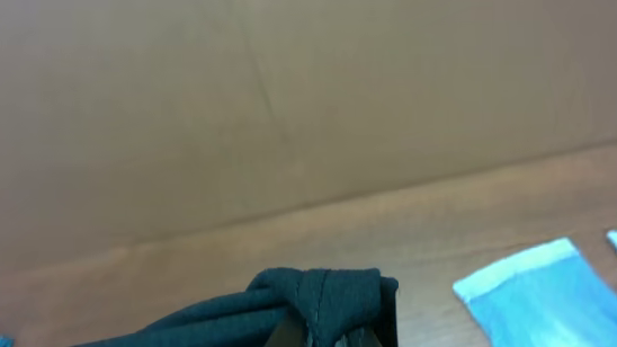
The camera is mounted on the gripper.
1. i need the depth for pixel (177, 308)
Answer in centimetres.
Roughly 69.5 centimetres from the viewpoint.
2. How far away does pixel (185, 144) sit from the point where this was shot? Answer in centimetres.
64.8 centimetres, roughly.
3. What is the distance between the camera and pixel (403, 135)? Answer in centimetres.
About 64.9 centimetres from the camera.
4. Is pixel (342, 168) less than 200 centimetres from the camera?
Yes.
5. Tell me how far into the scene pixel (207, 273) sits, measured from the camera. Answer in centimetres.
It's 73.0 centimetres away.
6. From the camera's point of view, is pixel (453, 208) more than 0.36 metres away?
Yes.
